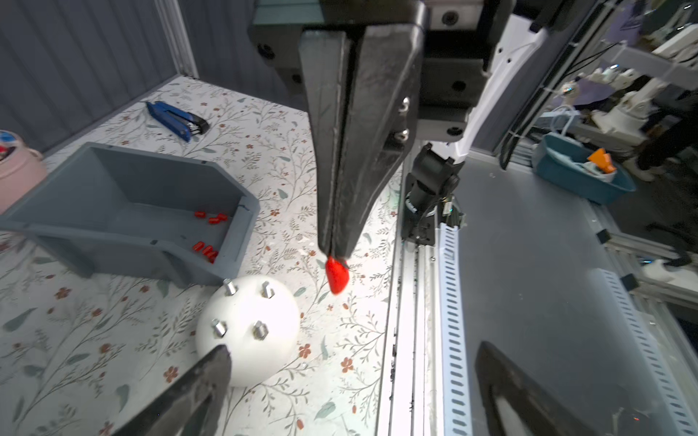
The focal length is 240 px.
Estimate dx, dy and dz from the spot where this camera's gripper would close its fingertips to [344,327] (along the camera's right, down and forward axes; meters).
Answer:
(-0.008, 0.112, 0.289)

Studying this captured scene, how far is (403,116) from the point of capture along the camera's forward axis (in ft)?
0.313

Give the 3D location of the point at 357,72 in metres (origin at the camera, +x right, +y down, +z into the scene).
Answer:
(0.003, -0.048, 0.086)

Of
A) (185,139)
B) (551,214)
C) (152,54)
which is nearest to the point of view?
(185,139)

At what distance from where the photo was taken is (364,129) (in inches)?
3.40

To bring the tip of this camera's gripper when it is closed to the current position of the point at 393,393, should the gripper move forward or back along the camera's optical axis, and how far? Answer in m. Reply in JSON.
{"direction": "forward", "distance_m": 0.247}

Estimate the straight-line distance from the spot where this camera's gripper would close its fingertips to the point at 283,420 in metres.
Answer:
0.293

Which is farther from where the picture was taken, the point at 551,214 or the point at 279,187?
the point at 551,214

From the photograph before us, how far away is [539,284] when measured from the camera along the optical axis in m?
0.494

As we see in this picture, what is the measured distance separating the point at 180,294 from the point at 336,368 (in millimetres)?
258

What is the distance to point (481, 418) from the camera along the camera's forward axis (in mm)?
341

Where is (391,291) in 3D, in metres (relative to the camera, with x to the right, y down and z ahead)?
(0.075, 0.123, 0.434)

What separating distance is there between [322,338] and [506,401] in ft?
1.079

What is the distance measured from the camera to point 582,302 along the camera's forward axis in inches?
19.12

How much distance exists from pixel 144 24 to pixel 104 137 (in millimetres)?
319

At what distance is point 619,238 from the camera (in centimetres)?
59.2

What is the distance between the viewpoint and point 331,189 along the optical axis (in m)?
0.087

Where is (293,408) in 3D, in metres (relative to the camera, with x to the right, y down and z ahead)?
(-0.072, 0.230, 0.314)

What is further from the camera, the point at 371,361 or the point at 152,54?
the point at 152,54

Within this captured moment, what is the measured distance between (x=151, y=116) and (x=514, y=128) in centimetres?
96.1

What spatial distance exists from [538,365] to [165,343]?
1.857 feet

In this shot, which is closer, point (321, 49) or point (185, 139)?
point (321, 49)

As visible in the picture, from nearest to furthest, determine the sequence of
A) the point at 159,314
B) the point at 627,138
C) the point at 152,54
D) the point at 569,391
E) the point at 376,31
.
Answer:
the point at 376,31
the point at 159,314
the point at 569,391
the point at 152,54
the point at 627,138

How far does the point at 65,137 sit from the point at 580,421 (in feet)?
2.770

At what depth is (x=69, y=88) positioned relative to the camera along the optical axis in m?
0.517

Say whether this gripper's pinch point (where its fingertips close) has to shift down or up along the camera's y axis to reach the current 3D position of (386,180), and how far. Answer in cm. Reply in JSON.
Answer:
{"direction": "up", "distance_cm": 6.6}

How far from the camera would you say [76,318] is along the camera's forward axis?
0.333m
